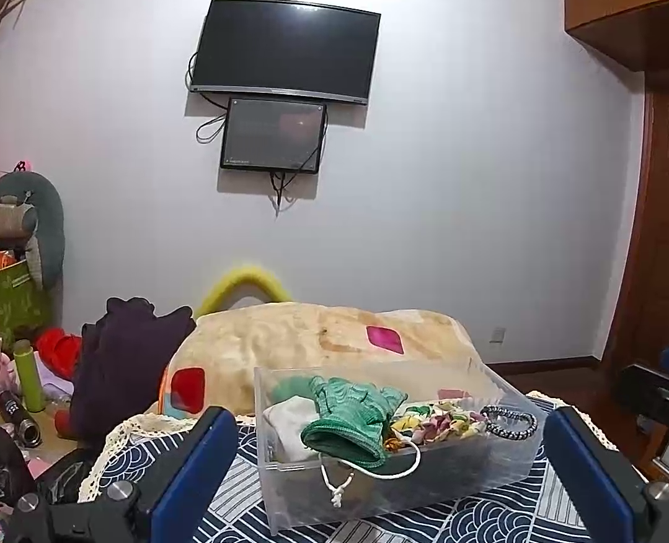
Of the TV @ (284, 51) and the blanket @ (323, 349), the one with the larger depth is the TV.
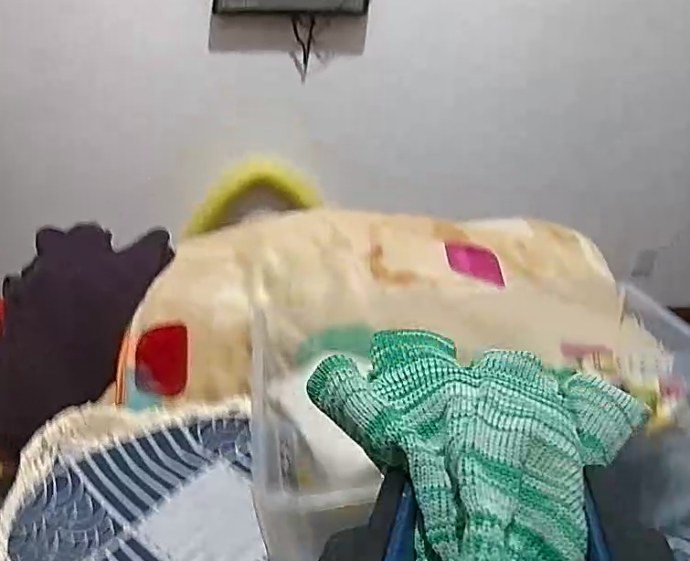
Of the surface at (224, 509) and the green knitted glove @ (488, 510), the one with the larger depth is the surface at (224, 509).
